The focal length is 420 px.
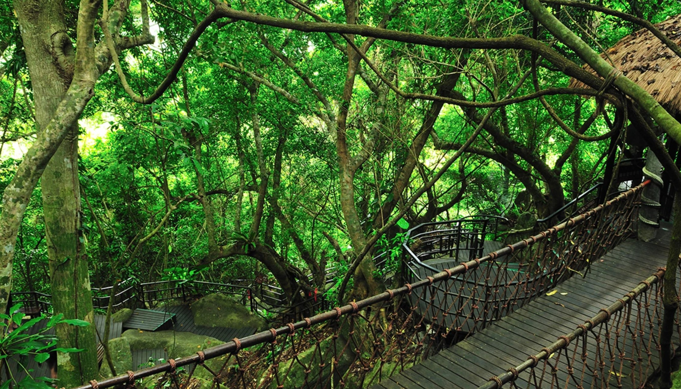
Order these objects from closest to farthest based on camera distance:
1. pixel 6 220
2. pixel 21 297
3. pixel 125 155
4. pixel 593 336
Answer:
pixel 6 220, pixel 593 336, pixel 125 155, pixel 21 297

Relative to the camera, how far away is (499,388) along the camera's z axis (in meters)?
3.26

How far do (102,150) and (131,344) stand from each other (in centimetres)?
698

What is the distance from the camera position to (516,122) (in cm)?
1288

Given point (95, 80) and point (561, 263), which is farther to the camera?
point (561, 263)

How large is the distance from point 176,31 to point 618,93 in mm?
8569

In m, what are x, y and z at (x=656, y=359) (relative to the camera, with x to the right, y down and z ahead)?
(3.35, 1.75, 4.45)

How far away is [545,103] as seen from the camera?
3.66m

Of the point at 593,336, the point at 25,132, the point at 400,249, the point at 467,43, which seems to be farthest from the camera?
the point at 25,132

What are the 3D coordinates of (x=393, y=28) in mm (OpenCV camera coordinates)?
(1024, -3234, 8172)

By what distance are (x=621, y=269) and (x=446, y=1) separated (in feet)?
19.3

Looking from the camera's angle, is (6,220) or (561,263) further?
(561,263)

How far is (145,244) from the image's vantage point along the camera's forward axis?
1616cm

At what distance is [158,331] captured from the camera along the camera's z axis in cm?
1174

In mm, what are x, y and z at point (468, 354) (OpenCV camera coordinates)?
(1400, 1743, 4582)

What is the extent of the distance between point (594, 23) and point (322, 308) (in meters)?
10.2

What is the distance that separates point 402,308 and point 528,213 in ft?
18.4

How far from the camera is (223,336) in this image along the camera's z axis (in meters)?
11.8

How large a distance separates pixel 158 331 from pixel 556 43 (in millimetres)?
12443

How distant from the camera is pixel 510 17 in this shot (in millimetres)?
6348

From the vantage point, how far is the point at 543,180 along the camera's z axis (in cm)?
1136

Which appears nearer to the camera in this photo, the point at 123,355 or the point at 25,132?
the point at 123,355

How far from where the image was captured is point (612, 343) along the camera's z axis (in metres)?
4.82
